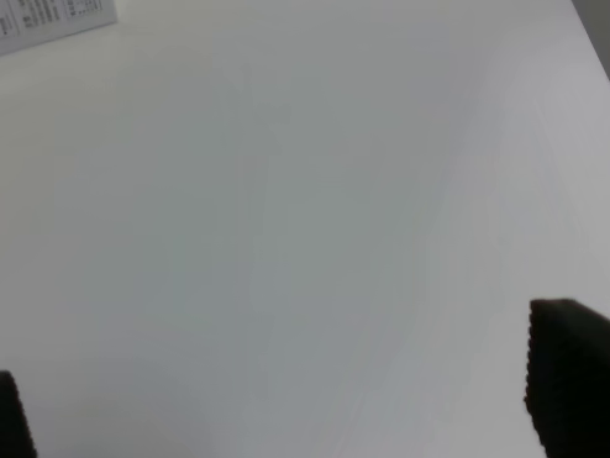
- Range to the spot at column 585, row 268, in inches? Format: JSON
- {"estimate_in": 15.1}
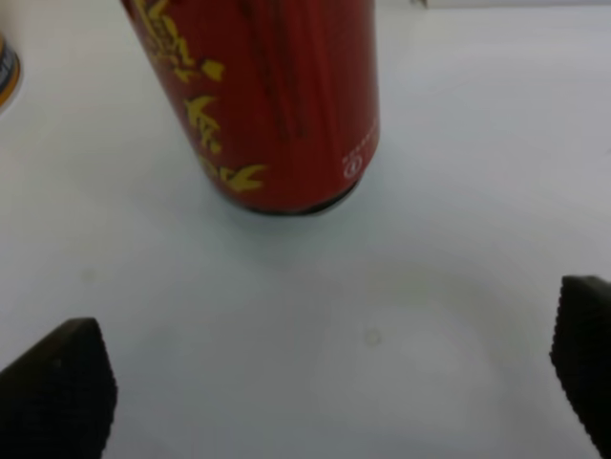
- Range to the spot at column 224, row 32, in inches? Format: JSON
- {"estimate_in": 4.7}
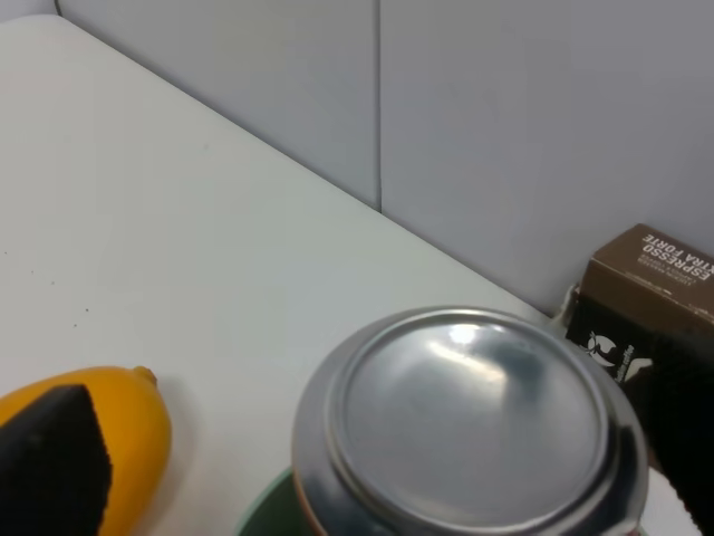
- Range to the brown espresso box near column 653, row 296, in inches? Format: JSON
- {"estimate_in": 7.3}
